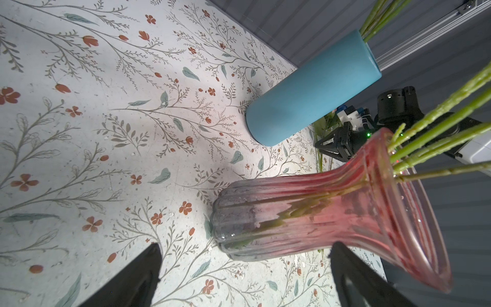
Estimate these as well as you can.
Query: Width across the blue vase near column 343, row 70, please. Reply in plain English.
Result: For the blue vase near column 343, row 70, the width is 8.0 centimetres.
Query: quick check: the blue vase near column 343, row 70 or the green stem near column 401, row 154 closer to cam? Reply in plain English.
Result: Of the blue vase near column 343, row 70 and the green stem near column 401, row 154, the one in front from the camera's view is the green stem.
